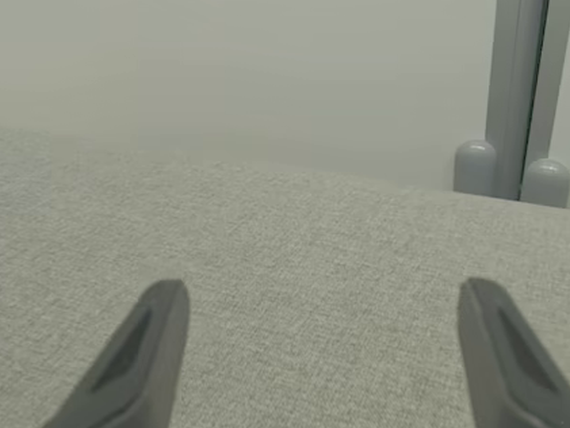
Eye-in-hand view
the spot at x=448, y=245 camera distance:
27 cm
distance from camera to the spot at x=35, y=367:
22 cm
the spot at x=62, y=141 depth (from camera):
41 cm
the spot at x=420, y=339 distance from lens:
22 cm
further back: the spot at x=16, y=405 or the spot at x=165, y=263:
The spot at x=165, y=263
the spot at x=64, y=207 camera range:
32 cm
